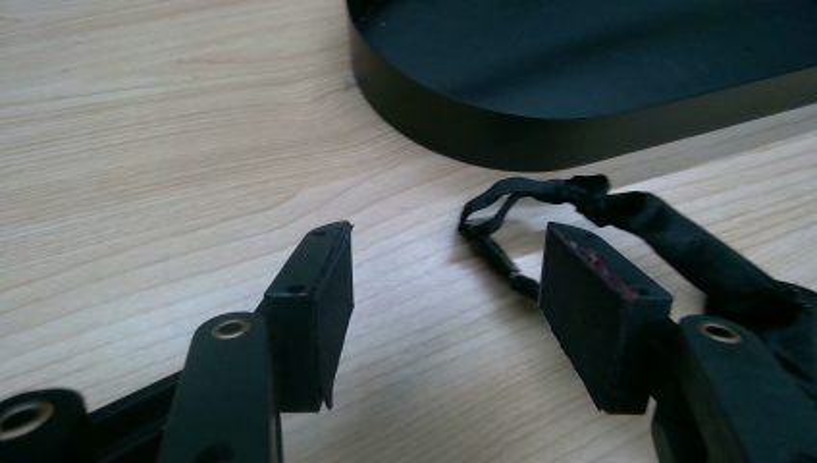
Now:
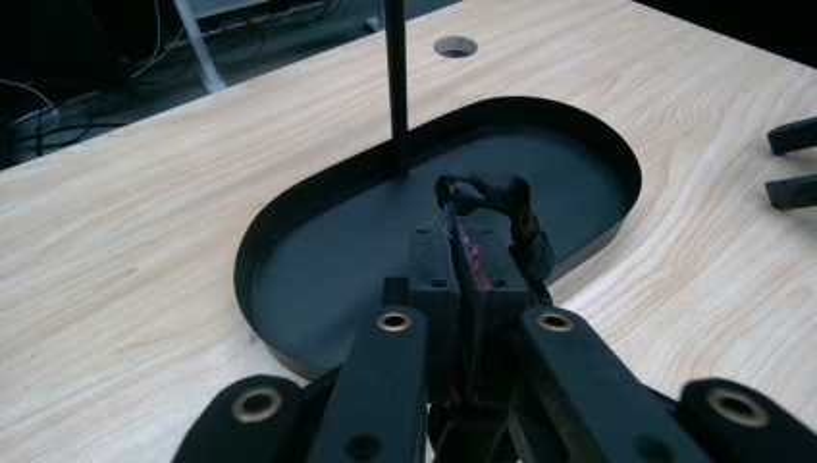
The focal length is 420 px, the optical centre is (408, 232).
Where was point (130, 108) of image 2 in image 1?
out of view
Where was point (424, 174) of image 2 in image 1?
out of view
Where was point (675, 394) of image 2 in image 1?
out of view
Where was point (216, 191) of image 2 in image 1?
out of view
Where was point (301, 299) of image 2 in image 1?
[415, 60]
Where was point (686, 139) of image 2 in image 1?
out of view
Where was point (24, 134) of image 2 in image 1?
out of view
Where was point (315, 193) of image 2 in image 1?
out of view
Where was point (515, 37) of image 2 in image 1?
out of view
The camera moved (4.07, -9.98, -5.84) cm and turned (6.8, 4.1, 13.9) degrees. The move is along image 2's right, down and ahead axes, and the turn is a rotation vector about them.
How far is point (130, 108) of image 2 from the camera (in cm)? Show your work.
Match in image 1: out of view, so can't triangulate
Estimated depth ~ 148.4 cm
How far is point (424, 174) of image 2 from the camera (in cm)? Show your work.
Match in image 1: out of view, so can't triangulate
Estimated depth ~ 33.8 cm
